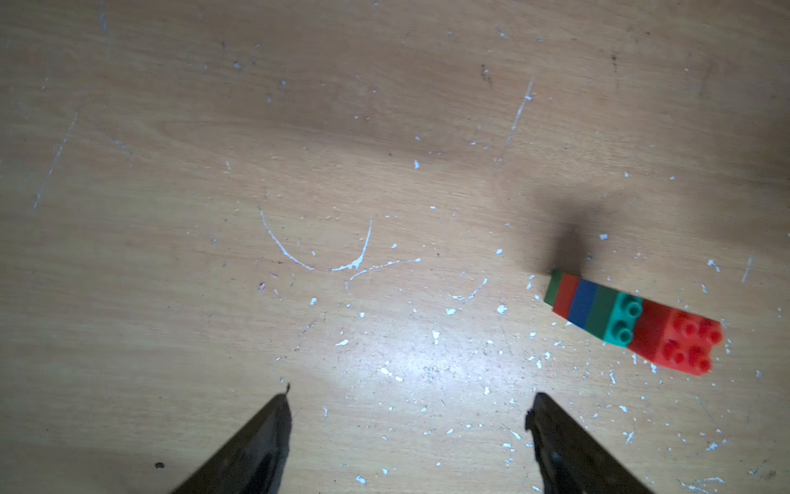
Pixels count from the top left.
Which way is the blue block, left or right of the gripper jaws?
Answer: right
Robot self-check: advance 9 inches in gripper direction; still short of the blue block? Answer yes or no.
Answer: No
